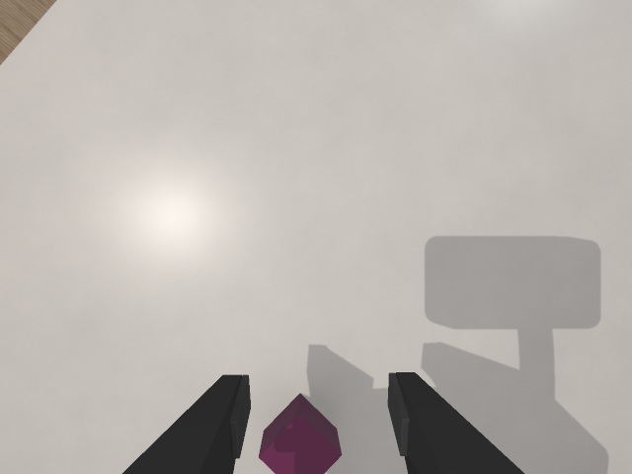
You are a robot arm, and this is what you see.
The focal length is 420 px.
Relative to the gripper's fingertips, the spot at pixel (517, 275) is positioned 119 millimeters right, 7 millimeters up and 98 millimeters forward.
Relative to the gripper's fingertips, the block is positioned 9 millimeters left, 61 millimeters down and 41 millimeters forward.
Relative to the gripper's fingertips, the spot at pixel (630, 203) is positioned 188 millimeters right, 47 millimeters up and 113 millimeters forward.
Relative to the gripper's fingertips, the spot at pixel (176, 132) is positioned 82 millimeters left, 89 millimeters up and 115 millimeters forward.
